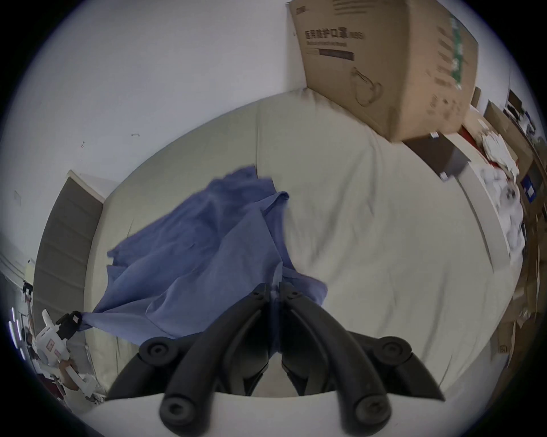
**Question:** Which of these two is further from the camera: the spot at (230, 186), the spot at (357, 180)? Return JSON.
**Answer:** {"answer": "spot at (230, 186)"}

**Question:** Along the viewing direction, how far away is the spot at (226, 166)? In mm, please. No need to be exact. Return JSON.
**Answer:** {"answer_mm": 421}

**Question:** Which has the larger depth value, the spot at (391, 329) or the spot at (280, 213)? Return JSON.
**Answer:** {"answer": "spot at (280, 213)"}

**Question:** Given the spot at (242, 90) and the spot at (397, 290), return the one closer to the camera. Return JSON.
**Answer:** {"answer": "spot at (397, 290)"}

**Question:** what is distance between the spot at (226, 166) and the spot at (280, 213)
In mm, please. No need to be exact. Return JSON.
**Answer:** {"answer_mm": 228}

**Question:** Calculate the distance from the spot at (242, 90) to the spot at (397, 290). In mm, please. No need to be exact. Return JSON.
**Answer:** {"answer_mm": 903}

